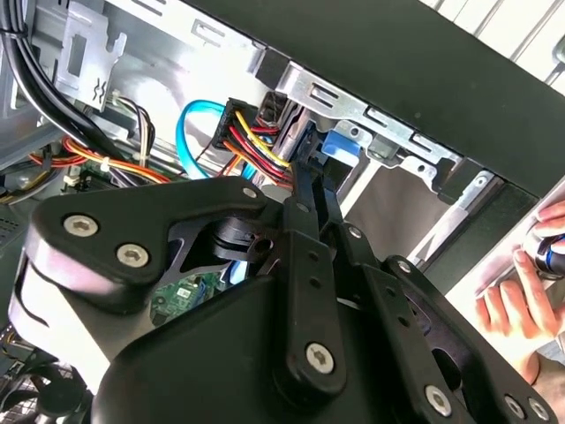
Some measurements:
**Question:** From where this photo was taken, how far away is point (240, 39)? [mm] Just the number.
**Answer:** 123

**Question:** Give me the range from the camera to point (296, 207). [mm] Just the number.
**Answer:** 126

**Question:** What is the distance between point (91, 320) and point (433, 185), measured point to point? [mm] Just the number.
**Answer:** 146

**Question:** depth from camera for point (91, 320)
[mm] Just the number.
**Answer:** 67

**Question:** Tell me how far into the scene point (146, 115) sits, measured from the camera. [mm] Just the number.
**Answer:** 262

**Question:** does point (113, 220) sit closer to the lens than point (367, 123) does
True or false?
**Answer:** True

